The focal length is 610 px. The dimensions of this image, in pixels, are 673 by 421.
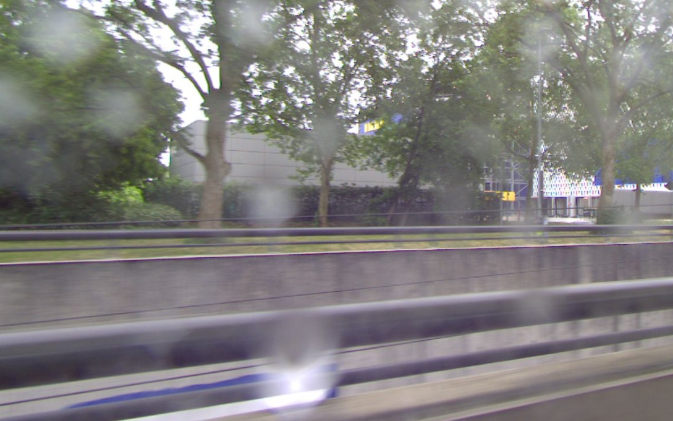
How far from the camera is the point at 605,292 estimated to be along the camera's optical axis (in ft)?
43.3

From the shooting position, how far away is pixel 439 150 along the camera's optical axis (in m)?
39.2

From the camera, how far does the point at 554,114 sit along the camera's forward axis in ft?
157

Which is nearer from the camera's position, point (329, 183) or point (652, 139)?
point (329, 183)

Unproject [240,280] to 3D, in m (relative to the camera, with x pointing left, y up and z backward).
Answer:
(1.48, -1.05, -9.83)

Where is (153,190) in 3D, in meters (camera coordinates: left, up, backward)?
(14.41, 1.54, -50.73)

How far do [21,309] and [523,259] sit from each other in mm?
8724

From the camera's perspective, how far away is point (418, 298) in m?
11.2

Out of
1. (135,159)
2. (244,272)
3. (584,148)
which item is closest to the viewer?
(244,272)

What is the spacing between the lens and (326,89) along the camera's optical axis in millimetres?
31434

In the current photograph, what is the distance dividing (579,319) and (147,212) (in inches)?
1235

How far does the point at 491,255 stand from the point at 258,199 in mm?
33009

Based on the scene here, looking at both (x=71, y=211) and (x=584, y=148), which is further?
(x=584, y=148)

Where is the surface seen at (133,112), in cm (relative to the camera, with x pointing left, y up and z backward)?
(884, 416, -2803)

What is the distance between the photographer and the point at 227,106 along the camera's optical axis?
76.0 ft

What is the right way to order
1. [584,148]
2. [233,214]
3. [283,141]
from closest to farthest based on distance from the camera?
[233,214] → [584,148] → [283,141]

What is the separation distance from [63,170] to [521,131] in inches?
1304

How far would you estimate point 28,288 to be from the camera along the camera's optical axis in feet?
28.4

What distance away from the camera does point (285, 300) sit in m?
10.1

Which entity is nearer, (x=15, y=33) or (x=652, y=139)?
(x=15, y=33)

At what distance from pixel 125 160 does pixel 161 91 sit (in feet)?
22.1

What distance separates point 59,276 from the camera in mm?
8754

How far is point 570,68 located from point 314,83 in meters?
14.7
